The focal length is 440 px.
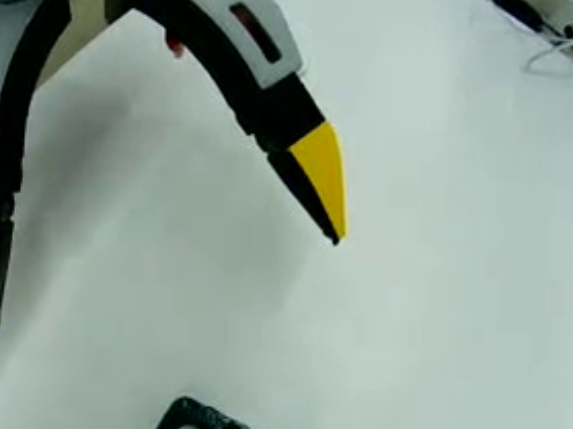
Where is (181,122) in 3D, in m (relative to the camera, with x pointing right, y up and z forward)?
(-0.060, 0.057, 0.254)

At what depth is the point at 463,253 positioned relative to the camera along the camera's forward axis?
9.83 inches

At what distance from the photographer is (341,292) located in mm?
220

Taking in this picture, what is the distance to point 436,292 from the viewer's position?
23.3 cm

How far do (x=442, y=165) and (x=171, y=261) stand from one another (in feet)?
0.611

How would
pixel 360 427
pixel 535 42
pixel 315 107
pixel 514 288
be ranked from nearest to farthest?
pixel 315 107 → pixel 360 427 → pixel 514 288 → pixel 535 42

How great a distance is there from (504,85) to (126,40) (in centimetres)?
31.6

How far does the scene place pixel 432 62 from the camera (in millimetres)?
339

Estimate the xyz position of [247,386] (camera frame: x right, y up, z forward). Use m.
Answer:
(-0.017, -0.078, 0.187)

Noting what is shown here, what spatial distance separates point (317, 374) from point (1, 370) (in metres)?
0.155

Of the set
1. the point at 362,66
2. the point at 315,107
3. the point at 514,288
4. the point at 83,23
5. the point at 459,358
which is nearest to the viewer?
the point at 315,107

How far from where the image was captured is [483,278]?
0.245 metres

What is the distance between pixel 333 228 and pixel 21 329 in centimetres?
15.4

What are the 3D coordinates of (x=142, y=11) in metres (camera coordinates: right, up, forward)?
(-0.050, 0.081, 0.148)

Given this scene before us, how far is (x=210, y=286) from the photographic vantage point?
207 mm

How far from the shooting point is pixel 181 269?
0.208m

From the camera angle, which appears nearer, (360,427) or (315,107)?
(315,107)

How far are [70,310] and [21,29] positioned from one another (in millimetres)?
134

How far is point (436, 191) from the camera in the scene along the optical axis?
268 mm

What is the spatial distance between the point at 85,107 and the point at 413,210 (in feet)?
0.688

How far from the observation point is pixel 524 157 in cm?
31.0

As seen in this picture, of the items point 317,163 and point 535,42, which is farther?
point 535,42

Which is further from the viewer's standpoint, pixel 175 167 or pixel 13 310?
pixel 175 167
